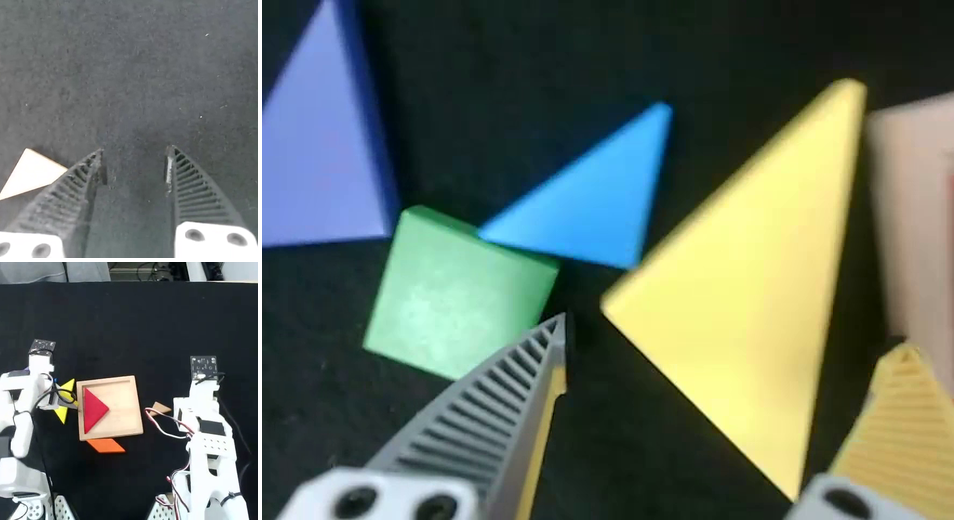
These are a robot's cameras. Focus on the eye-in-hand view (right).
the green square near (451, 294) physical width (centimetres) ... 3
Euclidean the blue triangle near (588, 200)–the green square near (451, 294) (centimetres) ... 4
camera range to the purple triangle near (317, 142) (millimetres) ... 99
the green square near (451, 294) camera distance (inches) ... 4
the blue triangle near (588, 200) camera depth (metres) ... 0.10
